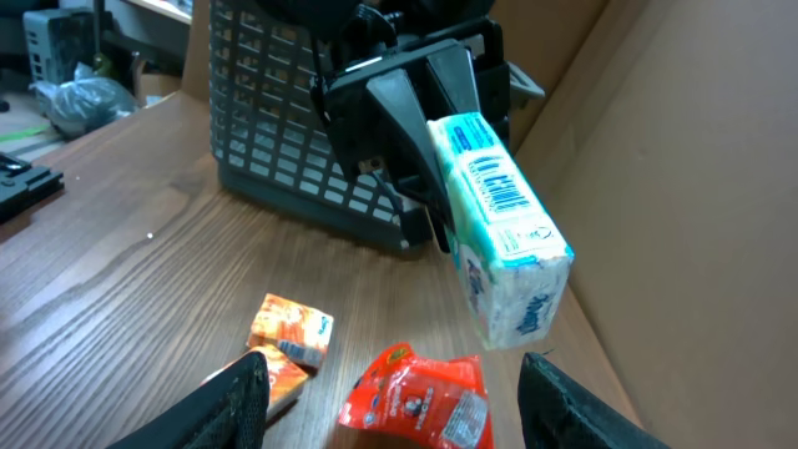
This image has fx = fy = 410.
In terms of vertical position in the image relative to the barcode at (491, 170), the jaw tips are further down.
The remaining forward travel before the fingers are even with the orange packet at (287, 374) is 7 in.
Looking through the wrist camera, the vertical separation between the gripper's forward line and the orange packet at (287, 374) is 7 in down.
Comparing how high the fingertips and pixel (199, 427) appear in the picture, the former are higher.
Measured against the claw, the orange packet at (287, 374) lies left.
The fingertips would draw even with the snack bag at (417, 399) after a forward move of 7 in.
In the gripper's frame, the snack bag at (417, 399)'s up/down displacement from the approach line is 8 in down.
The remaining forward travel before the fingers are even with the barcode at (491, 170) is 2 in.
